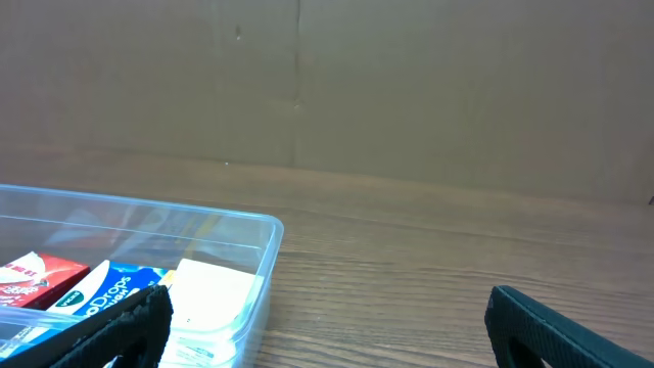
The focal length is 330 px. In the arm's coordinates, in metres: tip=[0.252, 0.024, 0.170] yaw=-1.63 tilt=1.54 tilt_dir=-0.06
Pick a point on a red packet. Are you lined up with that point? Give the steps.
Red packet: at (39, 276)
Going straight down, the gripper lands: below the image
Error right in the image: about -0.248 m
Error up in the image: about 0.155 m
Image right, in the arm's axes = (cos(yaw), sin(yaw)) = (cos(-1.63), sin(-1.63)) = (-0.059, -0.998)
Image up, in the arm's axes = (-sin(yaw), cos(yaw)) = (0.998, -0.059)
Move = error right * image right + error up * image up = -0.248 * (-0.059, -0.998) + 0.155 * (0.998, -0.059) = (0.169, 0.238) m
Goal = tip + move = (0.252, 0.024) + (0.169, 0.238) = (0.421, 0.262) m
Distance to move = sqrt(0.169^2 + 0.238^2) = 0.292 m
Lined up (within 0.02 m)? 0.292 >= 0.02, so no
